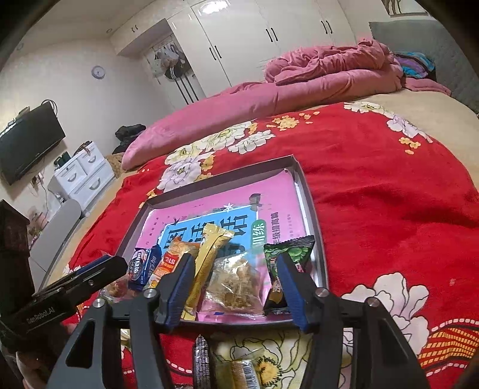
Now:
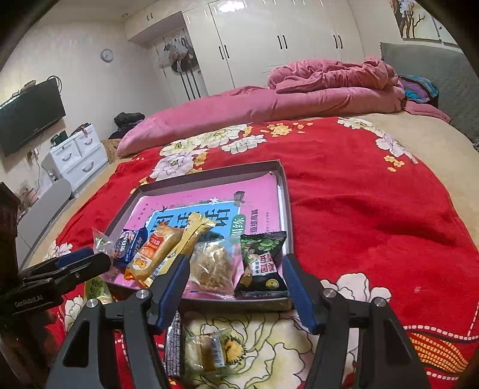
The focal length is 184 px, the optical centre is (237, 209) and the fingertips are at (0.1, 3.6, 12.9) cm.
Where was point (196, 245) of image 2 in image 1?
[215, 262]
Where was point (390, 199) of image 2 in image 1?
[413, 184]
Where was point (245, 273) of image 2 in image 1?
[273, 288]
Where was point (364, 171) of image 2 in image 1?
[382, 157]
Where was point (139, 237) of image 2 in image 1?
[153, 256]
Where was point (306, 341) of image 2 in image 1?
[346, 355]
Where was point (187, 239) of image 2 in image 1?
[205, 255]
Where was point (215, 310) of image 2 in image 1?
[244, 330]
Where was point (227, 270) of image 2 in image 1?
[253, 287]
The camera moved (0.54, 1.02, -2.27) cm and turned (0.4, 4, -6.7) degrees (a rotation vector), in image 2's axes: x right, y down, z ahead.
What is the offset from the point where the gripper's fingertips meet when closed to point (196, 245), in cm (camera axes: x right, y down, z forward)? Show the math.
Match in image 1: (215, 262)
Lens distortion: small
Corrected for the turn = (215, 262) rotated by (-0.4, -4, 6.7) degrees = (196, 260)
Parallax in y = 260 - 245 = 15 px
Pixels from centre = 260 - 209 = 51 px
Depth = (focal length * move down - pixels from centre * move ahead) / parallax = (184 * 1.02 - 51 * (-2.27)) / 15 = (187.68 - (-115.77)) / 15 = 303.45 / 15 = 20.2 cm
Right of the camera ≈ -4.7 cm
Down from the camera ≈ 4.1 cm
Offset = (right, down, depth) - fingertips = (-4.7, 4.1, 20.2) - (0.1, 3.6, 12.9) = (-4.8, 0.5, 7.3) cm
Between the fingers? no
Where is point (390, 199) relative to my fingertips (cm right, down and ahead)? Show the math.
Match in image 1: (413, 184)
Lens distortion: too large to triangulate
Depth ≈ 18.8 cm
Right of the camera ≈ 21.1 cm
Down from the camera ≈ -1.5 cm
Offset = (right, down, depth) - fingertips = (21.1, -1.5, 18.8) - (0.1, 3.6, 12.9) = (21.0, -5.1, 5.9) cm
Between the fingers? no
